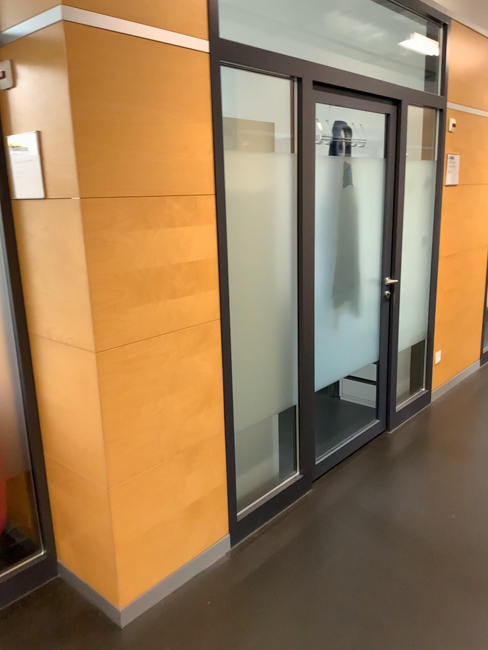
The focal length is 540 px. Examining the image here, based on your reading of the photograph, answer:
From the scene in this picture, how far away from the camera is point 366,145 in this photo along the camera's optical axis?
14.2ft

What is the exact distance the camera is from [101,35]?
1652 millimetres

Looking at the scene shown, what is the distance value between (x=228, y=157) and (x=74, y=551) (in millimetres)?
1764

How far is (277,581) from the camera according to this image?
2240mm

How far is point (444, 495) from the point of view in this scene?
2816mm

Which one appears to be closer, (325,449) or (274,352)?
(274,352)

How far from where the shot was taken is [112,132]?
5.67ft

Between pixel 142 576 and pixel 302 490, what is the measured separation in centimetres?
107

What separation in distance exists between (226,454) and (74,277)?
104 centimetres

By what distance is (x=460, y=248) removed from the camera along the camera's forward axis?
154 inches

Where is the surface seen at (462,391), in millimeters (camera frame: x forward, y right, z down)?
(4258, 1732, 578)

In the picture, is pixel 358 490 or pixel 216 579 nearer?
pixel 216 579

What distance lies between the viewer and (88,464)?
6.23 ft

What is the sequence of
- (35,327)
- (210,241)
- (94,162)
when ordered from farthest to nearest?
1. (210,241)
2. (35,327)
3. (94,162)

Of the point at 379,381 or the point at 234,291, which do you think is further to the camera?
the point at 379,381

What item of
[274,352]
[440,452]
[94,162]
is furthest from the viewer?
[440,452]

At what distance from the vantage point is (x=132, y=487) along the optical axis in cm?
199

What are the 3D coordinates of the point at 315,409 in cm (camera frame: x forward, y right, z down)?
(391, 52, 66)

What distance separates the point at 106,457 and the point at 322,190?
1791 mm

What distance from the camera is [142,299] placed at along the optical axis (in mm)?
1913

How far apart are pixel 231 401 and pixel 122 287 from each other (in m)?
0.85

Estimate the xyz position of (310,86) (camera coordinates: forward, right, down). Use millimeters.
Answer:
(2590, 322, -1112)

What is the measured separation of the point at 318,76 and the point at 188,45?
85cm
